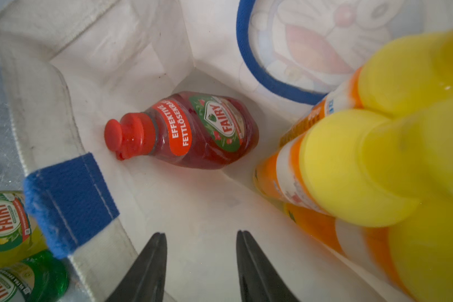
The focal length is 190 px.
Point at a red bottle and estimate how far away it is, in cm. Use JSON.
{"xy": [196, 130], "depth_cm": 18.5}
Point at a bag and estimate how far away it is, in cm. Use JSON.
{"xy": [103, 40], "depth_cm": 12.6}
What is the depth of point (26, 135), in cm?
8.8
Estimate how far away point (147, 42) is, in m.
0.17
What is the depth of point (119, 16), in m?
0.13
